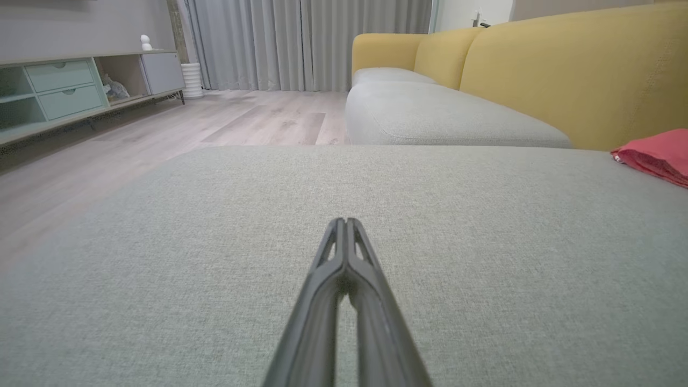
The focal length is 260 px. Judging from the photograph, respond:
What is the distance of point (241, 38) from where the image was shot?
3.236 m

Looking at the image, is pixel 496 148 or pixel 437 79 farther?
pixel 437 79

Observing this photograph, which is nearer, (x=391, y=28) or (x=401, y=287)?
(x=401, y=287)

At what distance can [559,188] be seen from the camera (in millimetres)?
302

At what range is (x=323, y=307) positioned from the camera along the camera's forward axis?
66mm

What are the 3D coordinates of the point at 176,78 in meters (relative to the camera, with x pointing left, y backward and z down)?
(1.589, -2.443, -1.196)

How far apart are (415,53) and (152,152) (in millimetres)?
2358

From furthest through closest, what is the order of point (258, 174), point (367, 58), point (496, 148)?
point (367, 58)
point (496, 148)
point (258, 174)

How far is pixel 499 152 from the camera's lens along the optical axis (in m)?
0.424

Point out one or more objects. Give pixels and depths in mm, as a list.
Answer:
- low media cabinet (64, 91): 1440 mm

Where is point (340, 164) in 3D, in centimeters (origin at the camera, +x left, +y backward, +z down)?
(0.5, -36.7, -5.6)

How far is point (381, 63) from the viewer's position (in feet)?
8.566

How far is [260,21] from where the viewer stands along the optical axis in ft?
10.337

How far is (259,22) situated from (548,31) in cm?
330.5

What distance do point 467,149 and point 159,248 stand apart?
17.51 inches

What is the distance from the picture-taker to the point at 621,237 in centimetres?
23.0

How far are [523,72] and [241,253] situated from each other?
121.0 cm

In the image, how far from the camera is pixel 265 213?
0.260m
